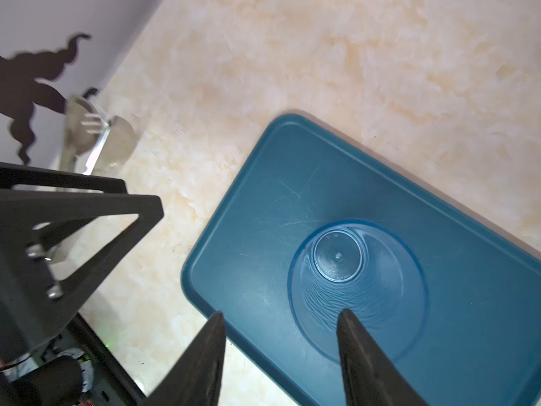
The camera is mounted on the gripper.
Distance from the claw tips to the dark teal-blue plastic tray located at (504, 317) is estimated at 29 cm.
